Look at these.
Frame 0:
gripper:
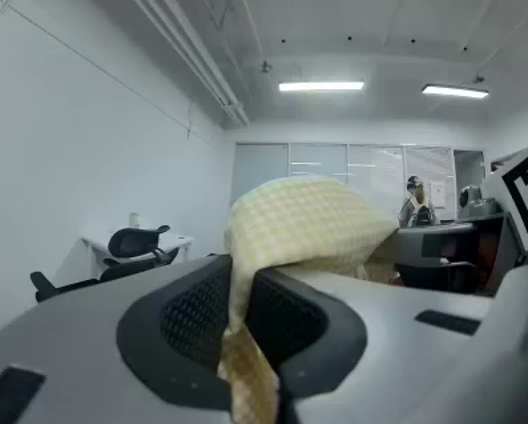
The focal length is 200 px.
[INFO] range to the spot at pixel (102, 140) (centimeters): 124.7
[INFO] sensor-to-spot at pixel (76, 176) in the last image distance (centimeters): 110.8
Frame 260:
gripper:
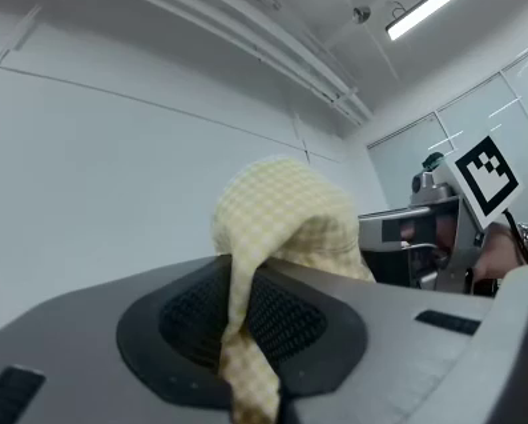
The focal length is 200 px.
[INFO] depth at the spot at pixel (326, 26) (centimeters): 186.2
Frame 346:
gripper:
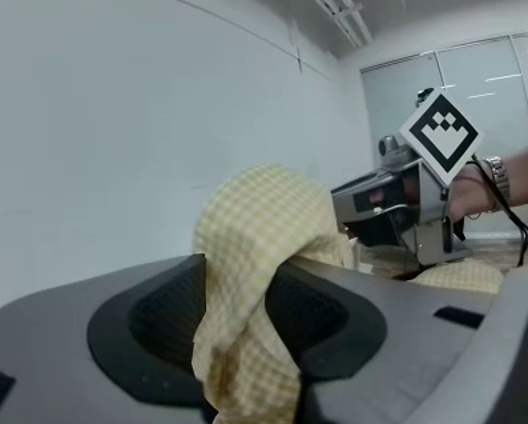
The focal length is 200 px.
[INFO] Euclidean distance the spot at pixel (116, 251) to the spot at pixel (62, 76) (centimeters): 72.1
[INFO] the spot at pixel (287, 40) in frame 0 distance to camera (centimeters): 237.5
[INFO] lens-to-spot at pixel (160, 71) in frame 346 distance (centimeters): 68.4
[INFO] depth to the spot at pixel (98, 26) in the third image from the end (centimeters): 81.4
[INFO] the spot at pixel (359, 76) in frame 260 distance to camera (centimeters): 255.1
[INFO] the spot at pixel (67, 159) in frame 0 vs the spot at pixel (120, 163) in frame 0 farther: spot at pixel (120, 163) in frame 0
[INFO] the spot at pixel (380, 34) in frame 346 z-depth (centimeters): 186.7
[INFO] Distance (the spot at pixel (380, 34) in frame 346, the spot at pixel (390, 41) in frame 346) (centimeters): 17.8
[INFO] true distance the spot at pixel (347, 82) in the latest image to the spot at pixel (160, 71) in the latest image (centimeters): 267.3
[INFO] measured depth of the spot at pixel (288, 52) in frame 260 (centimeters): 135.3
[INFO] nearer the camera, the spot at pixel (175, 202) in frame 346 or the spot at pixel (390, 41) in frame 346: spot at pixel (175, 202) in frame 346
